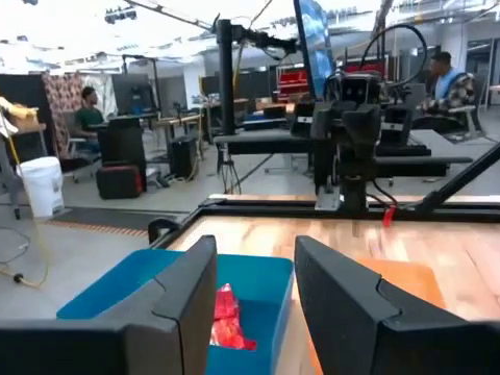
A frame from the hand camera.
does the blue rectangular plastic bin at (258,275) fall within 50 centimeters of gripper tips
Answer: Yes.
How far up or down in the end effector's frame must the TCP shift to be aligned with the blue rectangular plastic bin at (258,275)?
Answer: 22.2 centimeters down.
